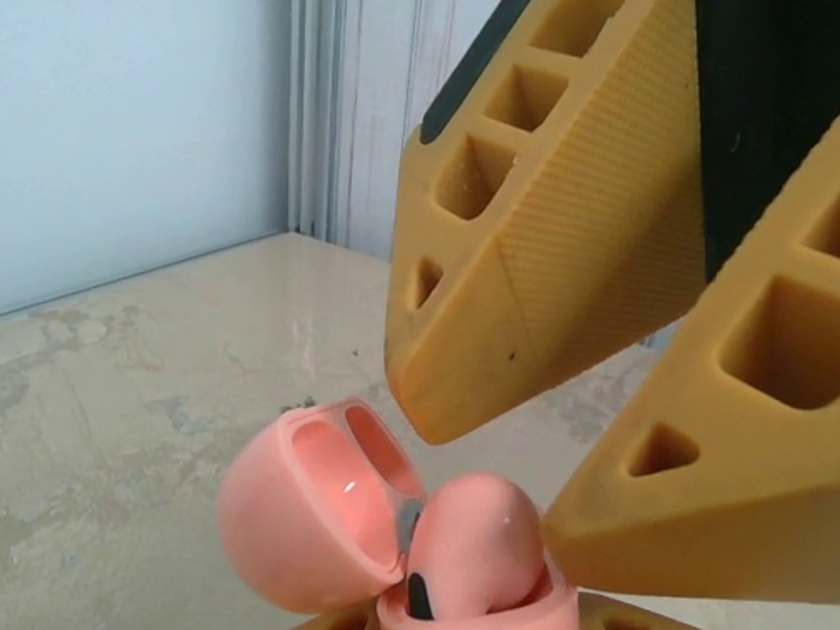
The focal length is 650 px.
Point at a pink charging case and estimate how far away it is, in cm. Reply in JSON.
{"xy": [314, 494], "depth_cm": 5.9}
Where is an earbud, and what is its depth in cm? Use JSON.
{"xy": [477, 560], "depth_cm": 6.7}
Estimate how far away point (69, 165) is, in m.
0.64
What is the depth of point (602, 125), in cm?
7.8
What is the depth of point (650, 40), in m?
0.08
